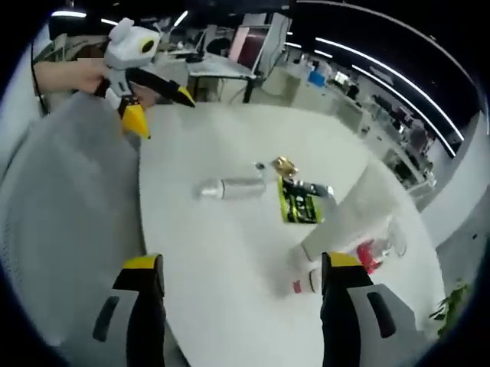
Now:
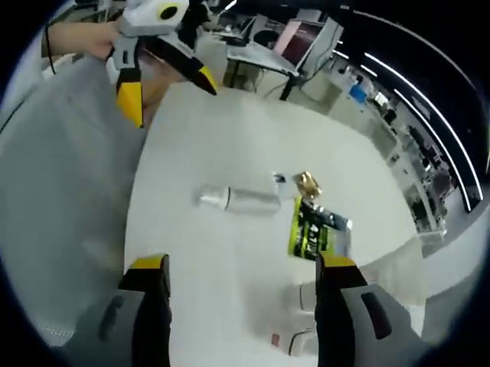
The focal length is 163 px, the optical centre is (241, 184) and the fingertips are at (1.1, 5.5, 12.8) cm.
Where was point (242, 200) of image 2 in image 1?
[235, 188]
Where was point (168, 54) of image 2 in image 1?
[149, 81]
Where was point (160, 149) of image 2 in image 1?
[155, 161]
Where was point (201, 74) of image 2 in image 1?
[180, 93]
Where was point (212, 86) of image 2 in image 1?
[190, 100]
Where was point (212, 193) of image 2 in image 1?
[209, 187]
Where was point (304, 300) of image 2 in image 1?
[310, 253]
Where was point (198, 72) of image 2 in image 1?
[178, 91]
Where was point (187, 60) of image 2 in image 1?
[166, 83]
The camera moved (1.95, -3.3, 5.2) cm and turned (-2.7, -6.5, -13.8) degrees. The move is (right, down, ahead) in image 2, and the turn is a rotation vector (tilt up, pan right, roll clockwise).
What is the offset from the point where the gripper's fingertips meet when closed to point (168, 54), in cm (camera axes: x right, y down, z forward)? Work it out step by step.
Match in image 1: (149, 81)
Lens distortion: too large to triangulate
Estimated depth ≈ 15.4 cm
Right of the camera ≈ -10.2 cm
Down from the camera ≈ -18.2 cm
From the fingertips = (right, down, depth) − fingertips = (-10.2, -18.2, 15.4) − (1.1, 5.5, 12.8) = (-11.3, -23.7, 2.6) cm
Between the fingers? no
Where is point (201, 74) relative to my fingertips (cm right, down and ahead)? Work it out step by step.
Match in image 1: (180, 93)
Lens distortion: noticeable, but triangulation still works here
Corrected for the turn = (180, 93) rotated by (2.7, 6.5, 13.8) degrees = (223, 76)
Parallax in x = 223 − 201 = 22 px
Pixels from centre = 223 − 241 = -18 px
Depth = (focal length × move right − pixels from centre × move ahead) ÷ parallax = (163 × 1.95 − (-18) × 5.2) ÷ 22 = (317.85 − (-93.6)) ÷ 22 = 411.45 ÷ 22 = 18.7 cm
Right of the camera ≈ -5.7 cm
Down from the camera ≈ -15.7 cm
From the fingertips = (right, down, depth) − fingertips = (-5.7, -15.7, 18.7) − (1.1, 5.5, 12.8) = (-6.8, -21.2, 5.9) cm
Between the fingers? no
